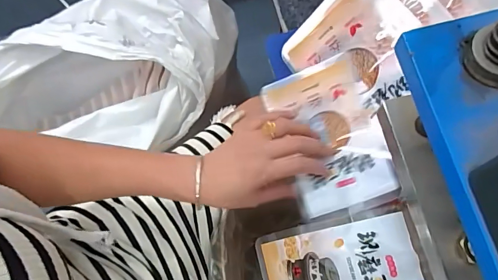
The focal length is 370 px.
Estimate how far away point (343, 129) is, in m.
0.402
